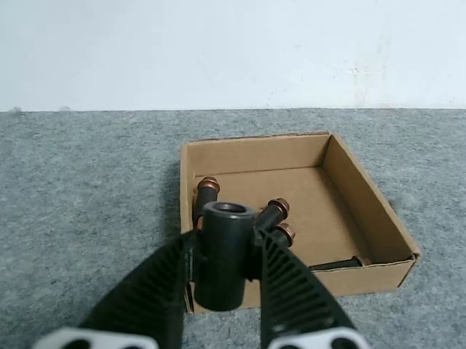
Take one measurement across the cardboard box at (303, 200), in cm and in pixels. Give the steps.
Physical span: about 20.2 cm
Endpoints: (182, 150), (419, 249)
Span in the image = sqrt((419 - 182)^2 + (249 - 150)^2) = 257 px
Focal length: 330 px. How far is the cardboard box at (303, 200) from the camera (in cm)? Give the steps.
Distance from the camera = focal length * physical span / span in the image = 330 * 20.2 / 257 = 25.9 cm
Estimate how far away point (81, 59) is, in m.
0.402
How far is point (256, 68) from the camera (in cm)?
42.5
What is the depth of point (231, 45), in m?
0.405
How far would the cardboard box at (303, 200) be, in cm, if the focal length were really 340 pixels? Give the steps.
Distance from the camera = focal length * physical span / span in the image = 340 * 20.2 / 257 = 26.7 cm
